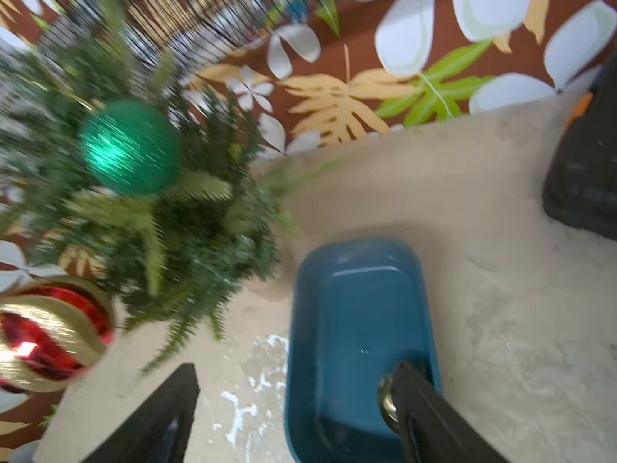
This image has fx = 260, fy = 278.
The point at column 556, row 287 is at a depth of thirty-one centimetres.
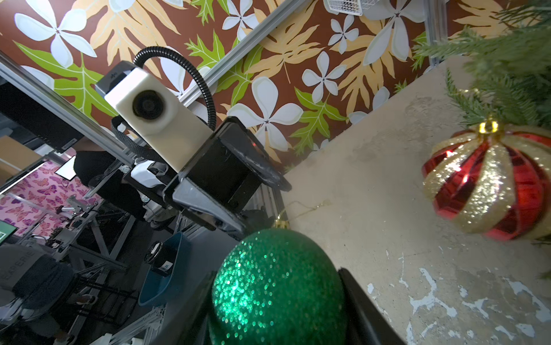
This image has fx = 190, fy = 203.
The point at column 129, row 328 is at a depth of seventy-three centimetres.
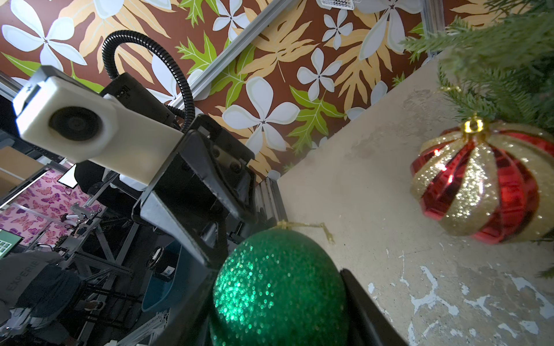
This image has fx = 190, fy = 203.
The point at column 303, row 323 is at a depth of six centimetres.
